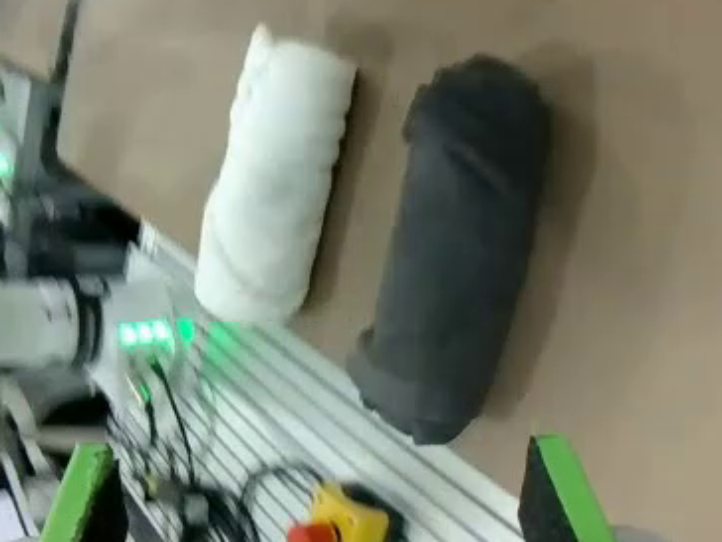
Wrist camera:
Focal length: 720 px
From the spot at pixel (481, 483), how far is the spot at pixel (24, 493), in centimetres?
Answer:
96.5 cm
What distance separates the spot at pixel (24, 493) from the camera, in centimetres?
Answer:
119.7 cm
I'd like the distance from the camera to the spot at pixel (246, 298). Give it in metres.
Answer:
0.506 m
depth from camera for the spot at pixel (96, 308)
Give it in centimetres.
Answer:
95.2 cm
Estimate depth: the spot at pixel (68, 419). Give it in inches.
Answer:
79.3 in
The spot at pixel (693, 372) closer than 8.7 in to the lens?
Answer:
nope
